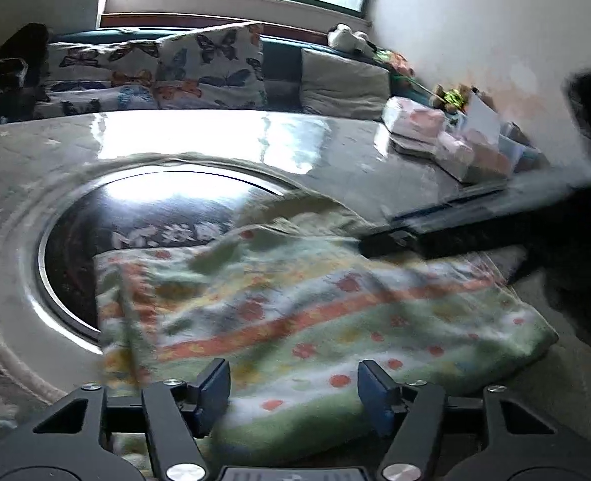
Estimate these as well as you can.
Prompt: Distance from camera to the surface at (220, 248): does it exceed 5 in?
Response: Yep.

Prompt: From the camera, how far is the surface at (102, 18)?
Response: I'd estimate 66.0 in.

Prompt: What's the distance between the surface at (416, 370) and the surface at (102, 18)?
Response: My estimate is 93.3 in.

